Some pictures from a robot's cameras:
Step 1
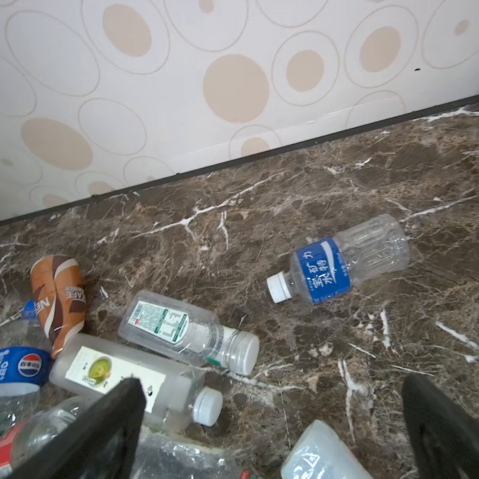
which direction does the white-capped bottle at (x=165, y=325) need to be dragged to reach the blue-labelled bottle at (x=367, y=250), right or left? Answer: Right
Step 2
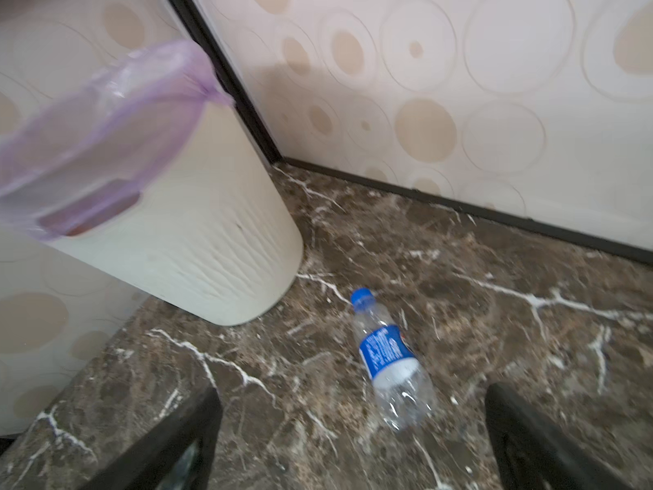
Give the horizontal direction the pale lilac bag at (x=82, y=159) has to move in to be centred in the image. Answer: Right
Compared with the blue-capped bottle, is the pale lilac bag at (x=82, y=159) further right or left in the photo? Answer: Left
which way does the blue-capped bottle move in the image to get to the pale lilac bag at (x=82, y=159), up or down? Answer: Up
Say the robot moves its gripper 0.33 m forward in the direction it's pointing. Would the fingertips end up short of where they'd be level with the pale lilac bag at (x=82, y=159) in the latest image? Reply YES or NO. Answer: NO
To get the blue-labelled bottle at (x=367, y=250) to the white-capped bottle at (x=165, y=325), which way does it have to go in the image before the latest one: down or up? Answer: Down
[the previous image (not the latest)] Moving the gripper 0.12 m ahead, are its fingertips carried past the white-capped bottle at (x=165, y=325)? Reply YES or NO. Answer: NO
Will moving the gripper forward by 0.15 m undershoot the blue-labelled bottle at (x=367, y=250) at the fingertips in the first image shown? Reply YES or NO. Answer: YES
